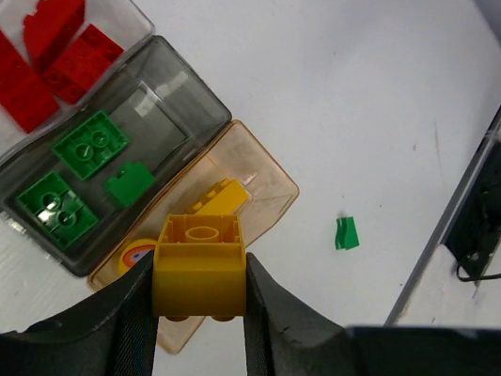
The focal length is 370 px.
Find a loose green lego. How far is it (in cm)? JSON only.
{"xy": [346, 233], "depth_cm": 38.3}
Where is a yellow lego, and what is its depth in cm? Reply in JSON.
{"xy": [198, 282], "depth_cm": 11.9}
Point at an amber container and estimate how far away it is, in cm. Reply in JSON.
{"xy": [267, 187], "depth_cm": 32.1}
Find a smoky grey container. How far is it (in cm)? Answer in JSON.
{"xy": [173, 106], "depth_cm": 31.6}
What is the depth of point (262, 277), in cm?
11.3
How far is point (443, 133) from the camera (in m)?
0.484
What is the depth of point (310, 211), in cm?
38.3
